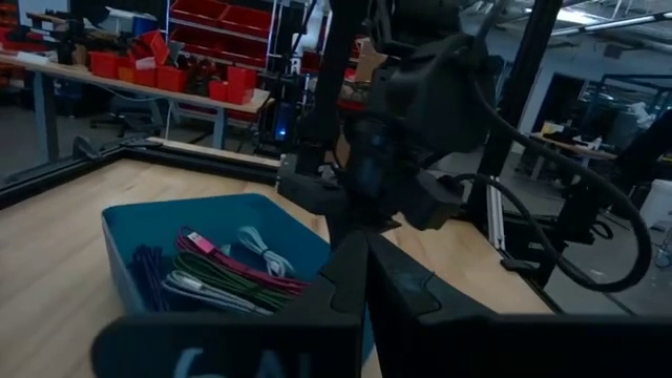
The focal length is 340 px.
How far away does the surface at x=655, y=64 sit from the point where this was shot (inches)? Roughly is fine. Around 170 in
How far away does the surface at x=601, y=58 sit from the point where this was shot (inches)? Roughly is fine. Around 178 in
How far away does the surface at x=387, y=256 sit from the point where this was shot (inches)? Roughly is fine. Around 3 in
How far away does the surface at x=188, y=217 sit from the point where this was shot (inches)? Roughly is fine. Around 15 in
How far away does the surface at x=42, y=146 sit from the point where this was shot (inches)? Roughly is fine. Around 96 in
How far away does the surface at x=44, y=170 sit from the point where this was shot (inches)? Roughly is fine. Around 20 in
